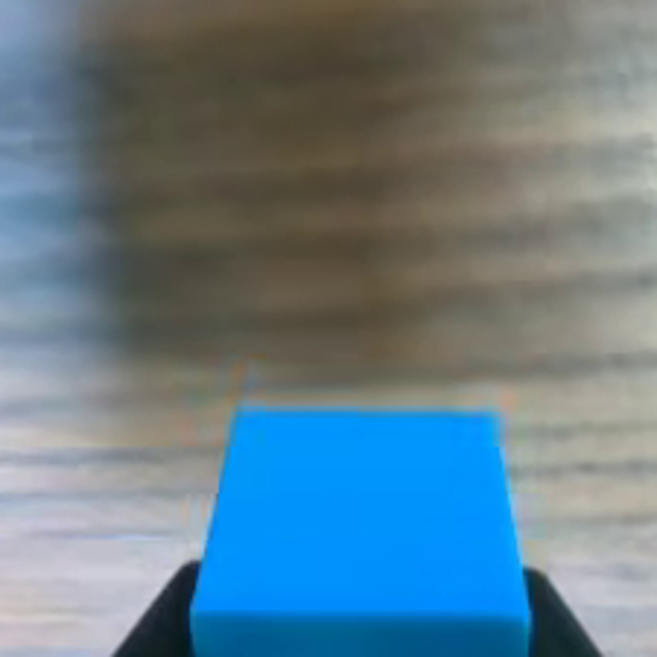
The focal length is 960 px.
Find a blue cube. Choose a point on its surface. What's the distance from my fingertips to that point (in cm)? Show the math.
Where the fingertips would meet: at (364, 610), depth ≈ 9.8 cm
Blue cube: at (363, 594), depth ≈ 7.0 cm
Forward = object depth − fingertip depth = 7.0 − 9.8 = -2.8 cm
Right of the fingertips ≈ 0.0 cm
Down from the fingertips ≈ -0.9 cm
Distance = √(forward² + right² + down²) = √((-2.8)² + 0.0² + (-0.9)²) = 2.9 cm
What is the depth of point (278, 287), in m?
0.102
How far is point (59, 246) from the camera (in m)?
0.101
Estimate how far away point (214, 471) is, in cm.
11.4
